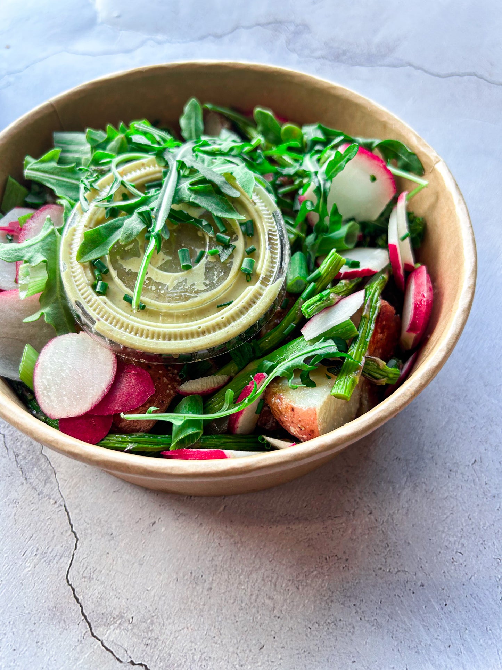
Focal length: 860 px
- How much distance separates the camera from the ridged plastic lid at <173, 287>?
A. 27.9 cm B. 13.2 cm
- A. 27.9 cm
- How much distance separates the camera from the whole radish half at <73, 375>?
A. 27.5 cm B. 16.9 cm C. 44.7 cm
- A. 27.5 cm
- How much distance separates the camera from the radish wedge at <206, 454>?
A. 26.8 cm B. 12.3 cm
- A. 26.8 cm
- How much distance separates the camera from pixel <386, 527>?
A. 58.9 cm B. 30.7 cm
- B. 30.7 cm
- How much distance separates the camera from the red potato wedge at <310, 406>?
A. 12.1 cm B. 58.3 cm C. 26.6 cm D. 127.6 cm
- C. 26.6 cm
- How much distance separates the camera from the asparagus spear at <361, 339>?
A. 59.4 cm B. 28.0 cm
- B. 28.0 cm
